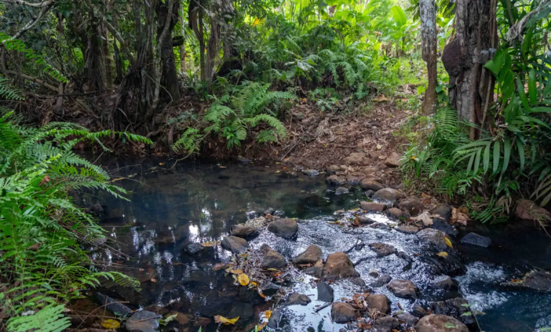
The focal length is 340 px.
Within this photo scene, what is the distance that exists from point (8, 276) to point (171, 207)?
8.45 feet

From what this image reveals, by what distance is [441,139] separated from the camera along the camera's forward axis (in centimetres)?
406

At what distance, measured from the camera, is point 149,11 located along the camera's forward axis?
604cm

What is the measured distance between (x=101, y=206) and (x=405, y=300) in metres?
3.68

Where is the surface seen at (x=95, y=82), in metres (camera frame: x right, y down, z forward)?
(-4.01, -1.87, 7.50)

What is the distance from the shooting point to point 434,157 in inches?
163

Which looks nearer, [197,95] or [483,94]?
[483,94]

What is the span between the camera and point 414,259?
298 cm

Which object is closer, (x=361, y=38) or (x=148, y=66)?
(x=148, y=66)

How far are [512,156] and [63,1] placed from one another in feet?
19.1

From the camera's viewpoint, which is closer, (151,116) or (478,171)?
(478,171)

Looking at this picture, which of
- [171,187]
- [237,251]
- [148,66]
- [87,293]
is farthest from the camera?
[148,66]

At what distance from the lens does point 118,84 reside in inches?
312

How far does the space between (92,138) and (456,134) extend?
380 cm

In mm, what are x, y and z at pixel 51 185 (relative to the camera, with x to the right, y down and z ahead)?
(-1512, 135, 2268)

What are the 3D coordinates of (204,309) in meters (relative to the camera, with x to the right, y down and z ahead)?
(-0.51, 1.02, 2.39)

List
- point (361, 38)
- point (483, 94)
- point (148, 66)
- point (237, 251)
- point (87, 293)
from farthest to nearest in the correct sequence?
point (361, 38)
point (148, 66)
point (483, 94)
point (237, 251)
point (87, 293)

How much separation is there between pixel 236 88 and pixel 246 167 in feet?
6.16

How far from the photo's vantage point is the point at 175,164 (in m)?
6.26

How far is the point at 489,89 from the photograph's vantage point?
374cm

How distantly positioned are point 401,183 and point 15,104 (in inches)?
305

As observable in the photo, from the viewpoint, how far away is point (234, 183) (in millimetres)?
5227

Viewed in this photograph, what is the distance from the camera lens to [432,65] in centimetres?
427
